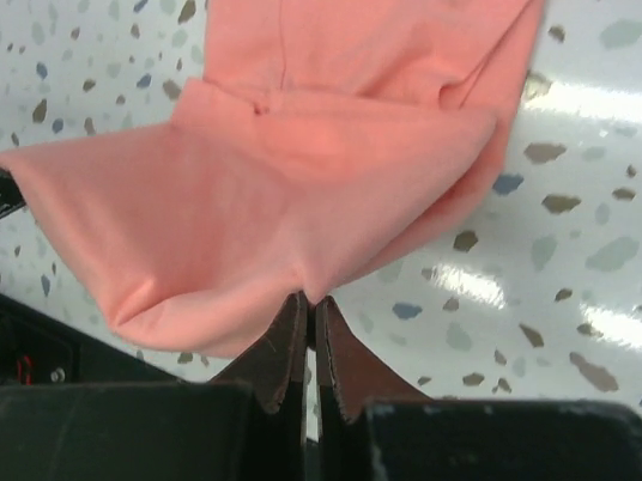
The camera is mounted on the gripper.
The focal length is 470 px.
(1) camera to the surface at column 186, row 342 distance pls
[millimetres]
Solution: 172 mm
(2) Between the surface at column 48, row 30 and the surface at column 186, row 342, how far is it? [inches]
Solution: 14.8 in
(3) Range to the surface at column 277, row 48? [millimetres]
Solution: 320 mm
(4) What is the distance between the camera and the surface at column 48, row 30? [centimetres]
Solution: 40.8 cm
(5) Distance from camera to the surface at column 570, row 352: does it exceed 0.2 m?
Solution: yes
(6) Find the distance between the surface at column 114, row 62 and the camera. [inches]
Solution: 15.1 in
